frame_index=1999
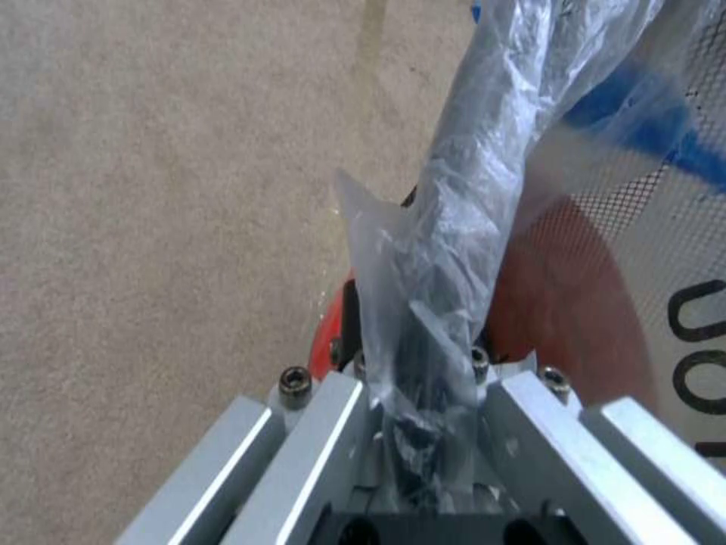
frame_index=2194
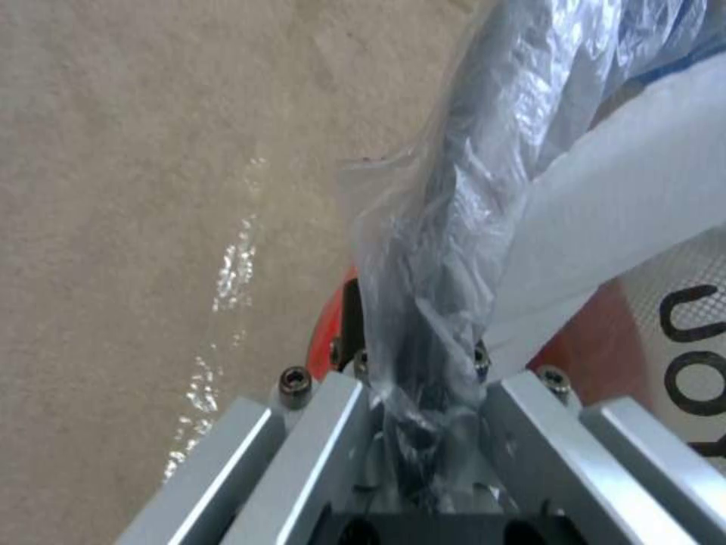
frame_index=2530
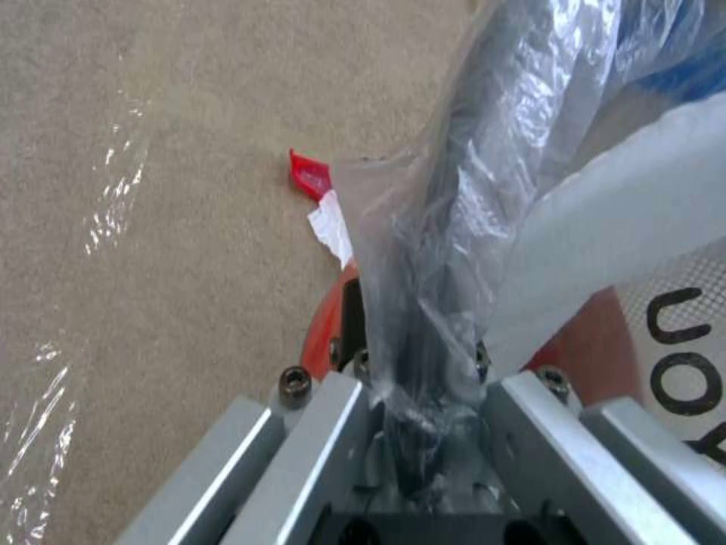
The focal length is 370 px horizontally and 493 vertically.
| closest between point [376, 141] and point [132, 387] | Point [132, 387] |
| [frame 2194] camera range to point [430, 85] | 755 mm |
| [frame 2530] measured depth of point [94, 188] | 368 mm |
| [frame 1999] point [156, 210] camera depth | 412 mm |
